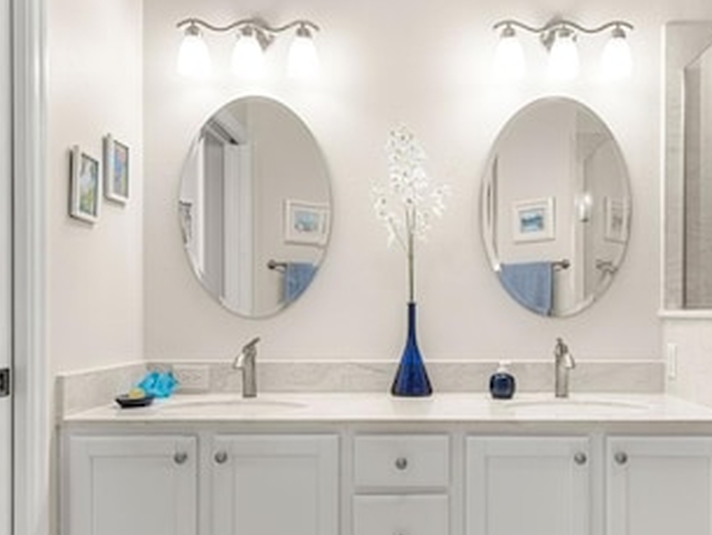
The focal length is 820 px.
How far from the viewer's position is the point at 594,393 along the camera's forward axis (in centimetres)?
278

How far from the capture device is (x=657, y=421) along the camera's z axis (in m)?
2.17

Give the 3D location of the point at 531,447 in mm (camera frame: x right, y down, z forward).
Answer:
(484, 494, 2204)

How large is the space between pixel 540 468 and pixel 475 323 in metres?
0.76

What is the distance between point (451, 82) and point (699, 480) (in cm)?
156

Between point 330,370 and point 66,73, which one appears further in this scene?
point 330,370

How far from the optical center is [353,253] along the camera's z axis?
291 cm

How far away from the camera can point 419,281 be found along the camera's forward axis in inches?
114

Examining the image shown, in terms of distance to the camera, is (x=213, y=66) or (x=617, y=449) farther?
(x=213, y=66)

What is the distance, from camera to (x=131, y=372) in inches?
111

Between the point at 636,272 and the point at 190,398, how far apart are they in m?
1.61

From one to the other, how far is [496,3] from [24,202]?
1709 millimetres

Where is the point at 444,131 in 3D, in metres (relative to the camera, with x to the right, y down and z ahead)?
(0.32, -0.48, 2.91)

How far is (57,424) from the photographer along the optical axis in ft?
7.50

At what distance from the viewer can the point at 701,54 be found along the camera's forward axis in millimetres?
2702

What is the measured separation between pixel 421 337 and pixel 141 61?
1.38 m

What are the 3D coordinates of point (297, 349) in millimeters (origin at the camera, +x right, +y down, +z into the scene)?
(-199, 290, 2913)

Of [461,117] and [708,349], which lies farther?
[461,117]

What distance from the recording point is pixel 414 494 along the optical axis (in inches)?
87.8

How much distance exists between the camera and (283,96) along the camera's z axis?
296 centimetres

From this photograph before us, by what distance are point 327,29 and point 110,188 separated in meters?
0.94
